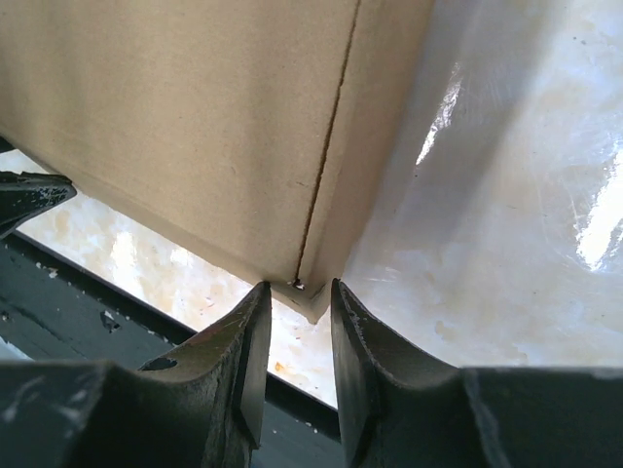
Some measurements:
Ranking point 171,396 and point 558,71 by depth, the farther comes out as point 558,71.
Ranking point 275,89 and point 62,80 by depth, the farther comes out as point 62,80.
Point 313,292 has a depth from the camera of 14.3 cm.
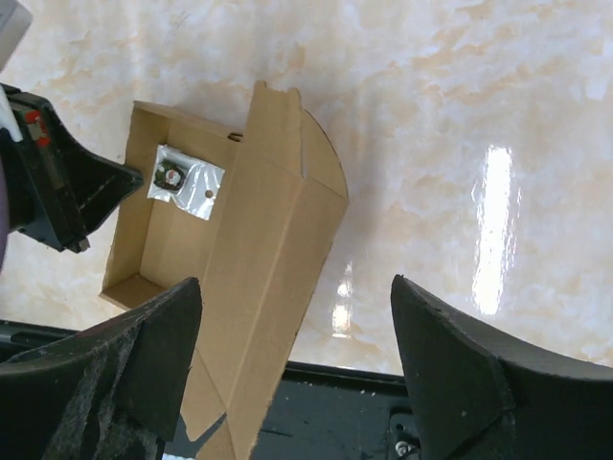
Ranking point 93,433 and point 463,210 by depth, the farther comes out as point 463,210.
Ranking point 566,95 and point 516,377 by depth, the farther comes out as point 566,95.
Point 49,43 has a depth from the camera of 36.6 cm.
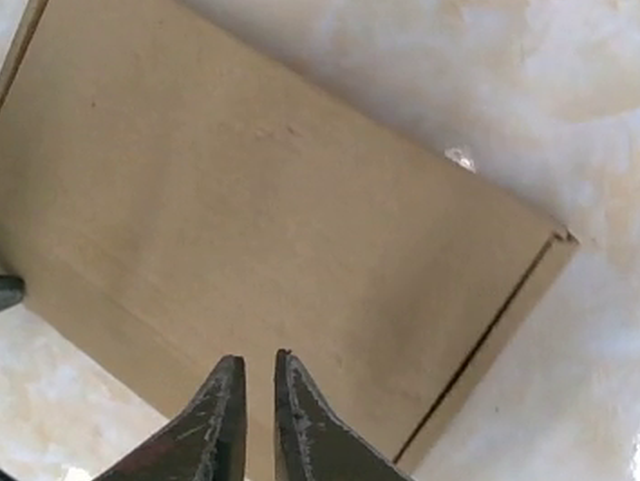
Ranking point 205,409 and point 367,53 by depth, the farther comes out as point 367,53.
Ranking point 67,463 and point 371,24 by depth, the farther comes out as point 67,463.
Point 207,293 has a depth from the camera of 20.9 cm.
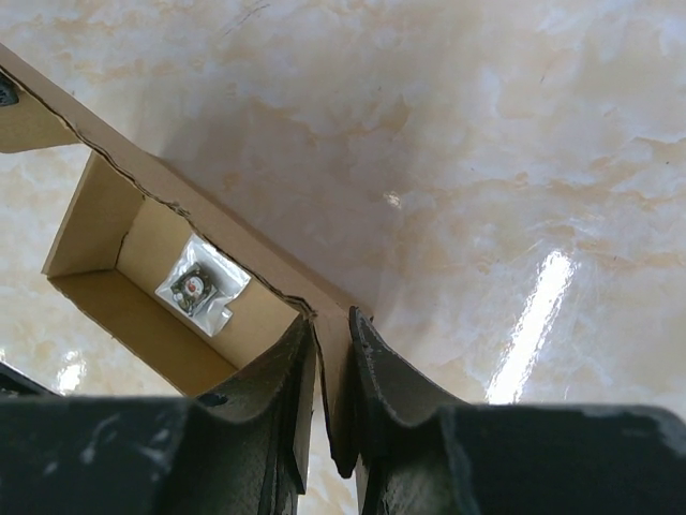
Ranking point 239,457 and point 481,347 by depth, the farther comes out as point 481,347.
Point 29,184 has a depth from the camera of 31.8 cm.
